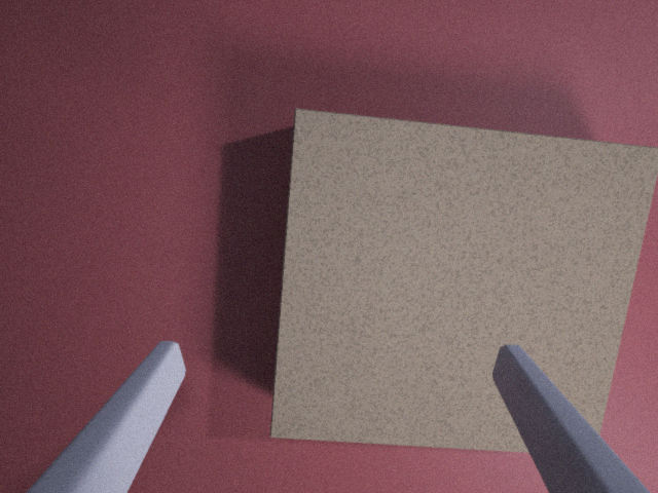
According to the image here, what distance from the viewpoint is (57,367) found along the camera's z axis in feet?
0.730

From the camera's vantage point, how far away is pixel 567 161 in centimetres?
17.7

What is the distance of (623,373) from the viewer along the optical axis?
238 mm

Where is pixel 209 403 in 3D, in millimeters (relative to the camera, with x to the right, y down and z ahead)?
(-82, 108, 230)

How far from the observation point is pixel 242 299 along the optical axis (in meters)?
0.221

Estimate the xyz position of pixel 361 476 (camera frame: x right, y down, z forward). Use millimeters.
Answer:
(23, 166, 242)

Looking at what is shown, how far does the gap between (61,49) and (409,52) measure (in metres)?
0.206

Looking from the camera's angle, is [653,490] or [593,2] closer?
[593,2]

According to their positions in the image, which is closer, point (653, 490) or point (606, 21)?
point (606, 21)

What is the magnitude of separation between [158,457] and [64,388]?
7.9cm

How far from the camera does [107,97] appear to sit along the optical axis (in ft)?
0.658

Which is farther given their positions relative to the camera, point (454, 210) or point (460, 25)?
point (460, 25)

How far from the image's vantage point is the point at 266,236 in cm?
21.6

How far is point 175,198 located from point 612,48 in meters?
0.287

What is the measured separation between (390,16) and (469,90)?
6.5cm

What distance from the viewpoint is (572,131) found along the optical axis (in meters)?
0.213

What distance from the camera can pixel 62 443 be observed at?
0.230 m

